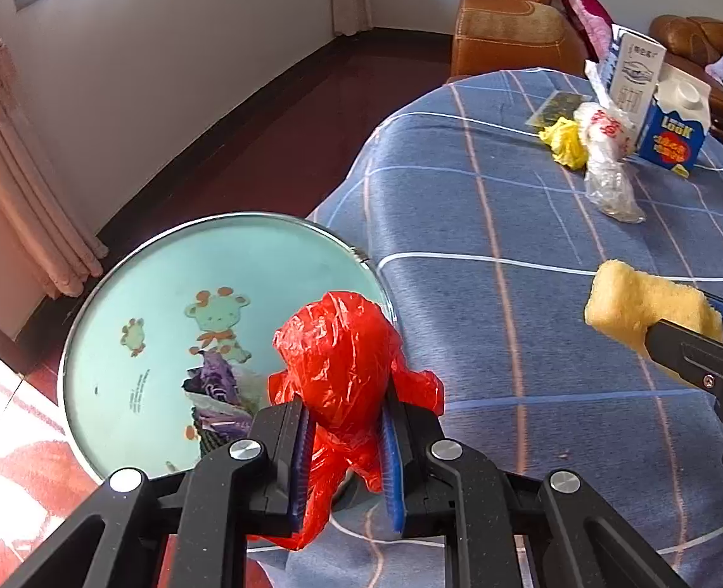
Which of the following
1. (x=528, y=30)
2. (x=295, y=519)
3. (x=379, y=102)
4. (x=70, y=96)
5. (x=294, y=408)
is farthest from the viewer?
(x=379, y=102)

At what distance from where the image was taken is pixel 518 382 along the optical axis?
180 millimetres

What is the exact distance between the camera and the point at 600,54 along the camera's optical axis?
3.277ft

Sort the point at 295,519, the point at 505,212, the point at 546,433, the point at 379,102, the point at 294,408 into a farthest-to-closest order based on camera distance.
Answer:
the point at 379,102
the point at 505,212
the point at 546,433
the point at 294,408
the point at 295,519

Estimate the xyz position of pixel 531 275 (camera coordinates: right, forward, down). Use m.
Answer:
(0.106, 0.227, -0.011)

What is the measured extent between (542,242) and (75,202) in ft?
3.891

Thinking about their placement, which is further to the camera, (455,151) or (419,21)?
(419,21)

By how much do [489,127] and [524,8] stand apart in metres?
0.974

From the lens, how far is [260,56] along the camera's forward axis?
1.527 metres

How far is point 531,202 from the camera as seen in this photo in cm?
27.6

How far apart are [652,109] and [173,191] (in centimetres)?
143.5

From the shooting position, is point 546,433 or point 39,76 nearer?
point 546,433

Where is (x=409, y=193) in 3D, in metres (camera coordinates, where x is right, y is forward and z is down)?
(0.034, 0.271, -0.071)

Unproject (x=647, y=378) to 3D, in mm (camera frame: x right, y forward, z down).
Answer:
(168, 180, 51)

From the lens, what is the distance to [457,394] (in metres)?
0.183

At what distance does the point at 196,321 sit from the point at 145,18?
1.178 m

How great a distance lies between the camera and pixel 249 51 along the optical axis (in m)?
1.445

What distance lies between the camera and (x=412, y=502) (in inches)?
2.61

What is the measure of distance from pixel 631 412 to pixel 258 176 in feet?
4.572

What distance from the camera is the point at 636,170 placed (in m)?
0.312

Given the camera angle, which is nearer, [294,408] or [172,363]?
[294,408]

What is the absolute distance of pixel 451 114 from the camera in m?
0.346

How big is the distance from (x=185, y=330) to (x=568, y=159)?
1.249ft
